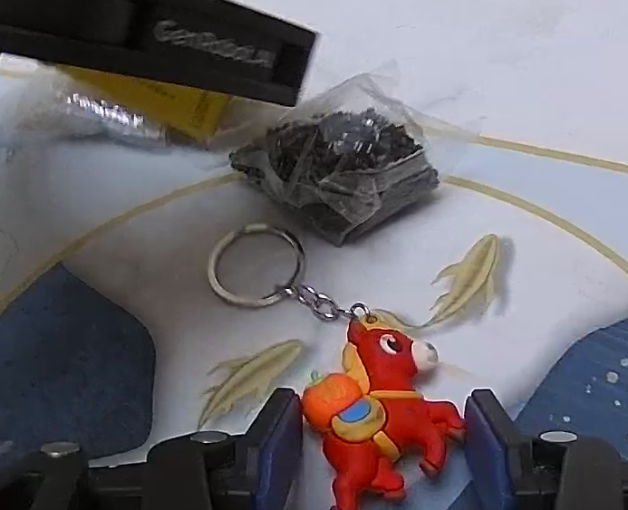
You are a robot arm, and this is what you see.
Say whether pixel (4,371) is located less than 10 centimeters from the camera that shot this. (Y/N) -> N
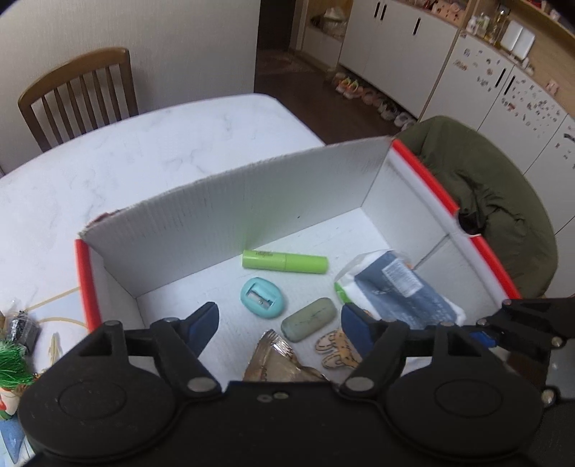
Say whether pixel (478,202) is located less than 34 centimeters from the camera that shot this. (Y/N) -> N
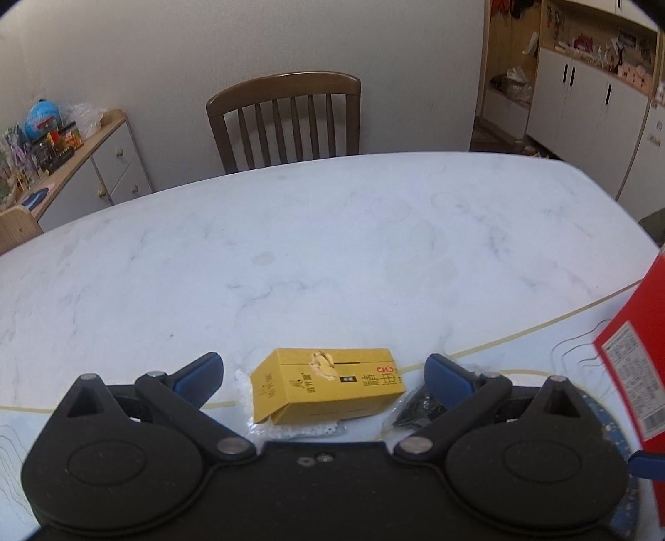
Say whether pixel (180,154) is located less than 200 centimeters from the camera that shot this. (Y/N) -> Y
